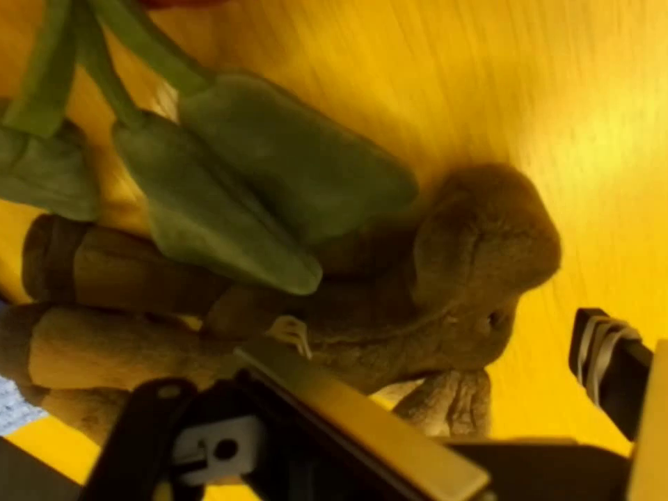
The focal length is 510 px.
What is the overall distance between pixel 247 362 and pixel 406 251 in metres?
0.09

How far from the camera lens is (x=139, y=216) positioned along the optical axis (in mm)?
189

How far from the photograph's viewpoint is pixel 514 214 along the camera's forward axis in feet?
0.45

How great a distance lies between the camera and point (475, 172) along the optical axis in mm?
161

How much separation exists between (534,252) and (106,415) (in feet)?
0.57

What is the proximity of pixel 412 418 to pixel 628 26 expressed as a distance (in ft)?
0.44

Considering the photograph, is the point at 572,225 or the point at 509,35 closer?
the point at 509,35

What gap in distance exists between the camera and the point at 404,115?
0.16m

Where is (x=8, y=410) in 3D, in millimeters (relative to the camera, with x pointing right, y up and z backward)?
(-145, -72, -232)

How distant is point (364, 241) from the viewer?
0.633 ft

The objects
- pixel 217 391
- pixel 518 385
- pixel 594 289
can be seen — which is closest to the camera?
pixel 217 391

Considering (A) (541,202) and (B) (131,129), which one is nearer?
(B) (131,129)

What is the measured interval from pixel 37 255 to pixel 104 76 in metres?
0.09

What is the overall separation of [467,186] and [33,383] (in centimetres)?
15.8

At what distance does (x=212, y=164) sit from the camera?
0.14 m

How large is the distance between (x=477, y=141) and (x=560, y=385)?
0.478 feet

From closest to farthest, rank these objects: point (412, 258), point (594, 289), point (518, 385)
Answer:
point (412, 258) → point (594, 289) → point (518, 385)

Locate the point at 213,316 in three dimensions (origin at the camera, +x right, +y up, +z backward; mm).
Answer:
(-41, -23, -175)

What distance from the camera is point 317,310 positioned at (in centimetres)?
17.2

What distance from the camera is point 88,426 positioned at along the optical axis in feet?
0.69

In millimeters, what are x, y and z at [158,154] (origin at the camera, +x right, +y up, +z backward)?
(-44, 24, -130)

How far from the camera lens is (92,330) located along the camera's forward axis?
17.0 cm
